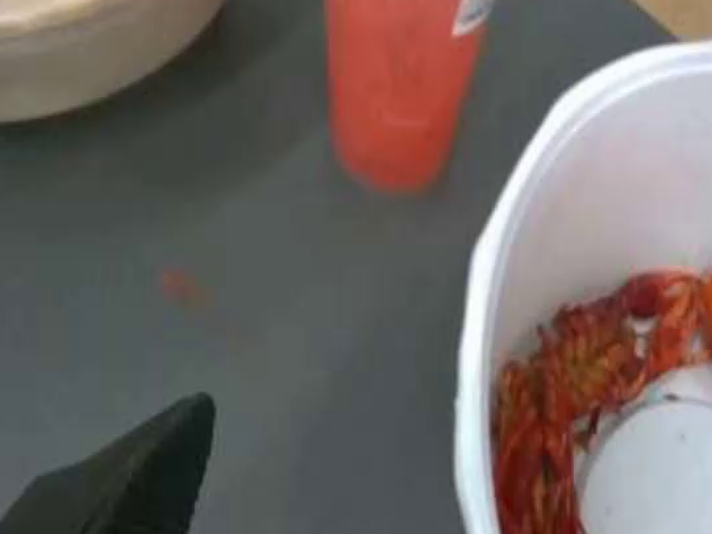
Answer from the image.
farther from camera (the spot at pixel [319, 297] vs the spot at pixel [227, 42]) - The spot at pixel [227, 42].
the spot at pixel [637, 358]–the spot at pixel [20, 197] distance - 25.3cm.
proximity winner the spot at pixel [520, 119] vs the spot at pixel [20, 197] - The spot at pixel [20, 197].
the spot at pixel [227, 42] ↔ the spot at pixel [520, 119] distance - 14.4cm.
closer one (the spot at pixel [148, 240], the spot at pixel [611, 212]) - The spot at pixel [611, 212].
